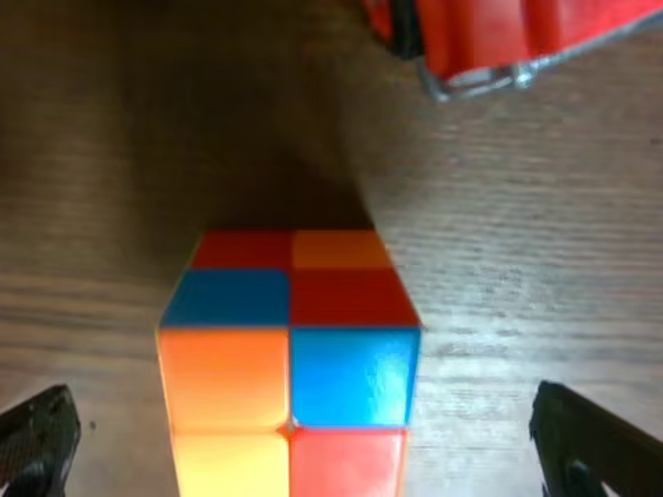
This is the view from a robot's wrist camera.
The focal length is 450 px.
Can you tell me how I should move the hand, sideways, vertically and forward or back, to get to the multicoloured cube at (289, 329)?
a. left by 0 mm / down by 23 mm / back by 2 mm b. left by 0 mm / up by 23 mm / back by 2 mm
b
